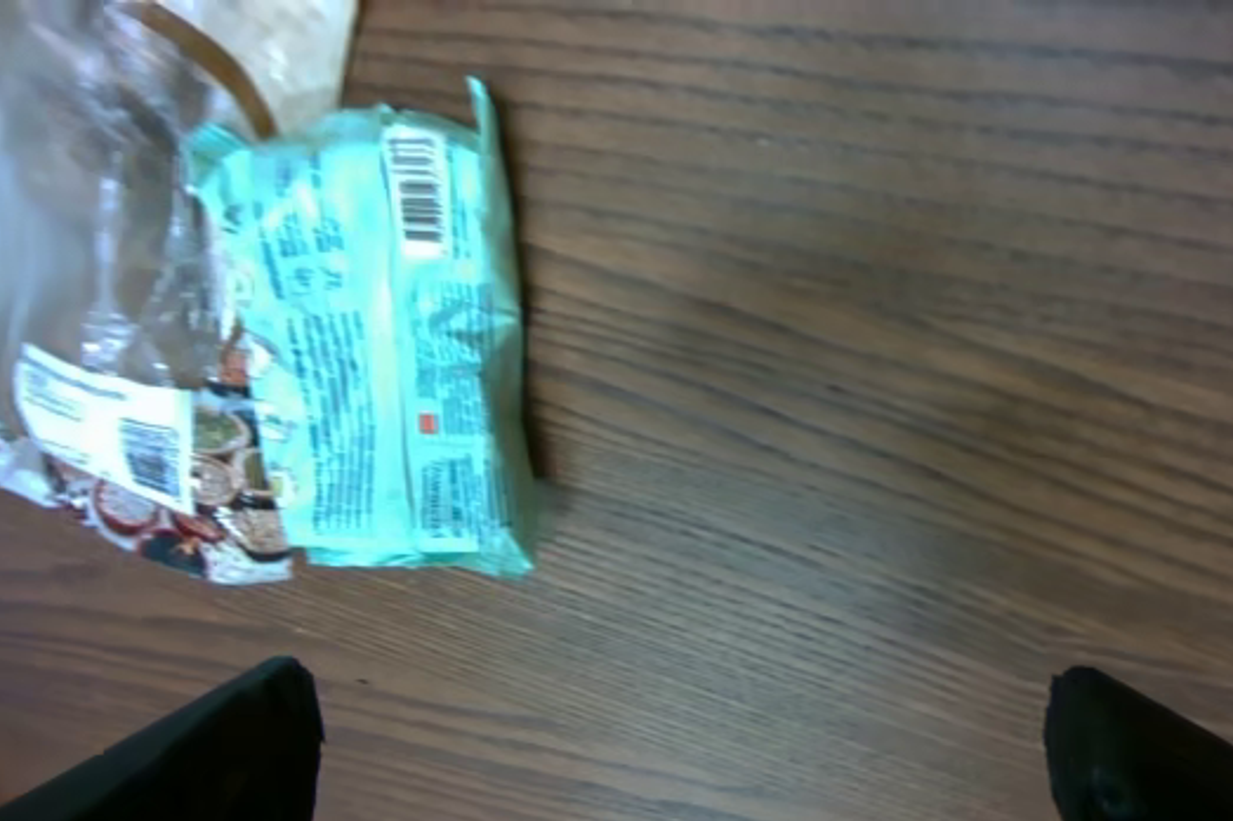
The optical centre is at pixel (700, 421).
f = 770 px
- What is the position of the teal packet expressed in the camera frame? Axes: x forward, y left, z up. Answer in cm.
= (18.1, 8.1, 4.9)
- Estimate the offset from the camera to the barcode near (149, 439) in cm, expressed along x forward, y left, z up.
= (20.5, 14.9, -0.5)
